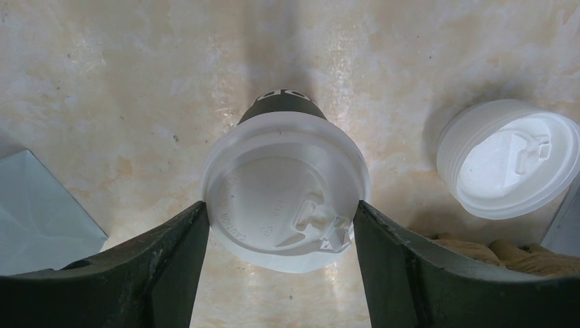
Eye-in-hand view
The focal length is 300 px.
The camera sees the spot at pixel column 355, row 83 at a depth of 23.4cm.
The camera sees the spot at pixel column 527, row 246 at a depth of 33.5cm.
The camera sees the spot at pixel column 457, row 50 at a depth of 22.4cm.
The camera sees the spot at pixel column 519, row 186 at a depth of 24.1cm.
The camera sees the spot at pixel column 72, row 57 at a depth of 21.5cm.
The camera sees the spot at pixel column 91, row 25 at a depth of 20.5cm.
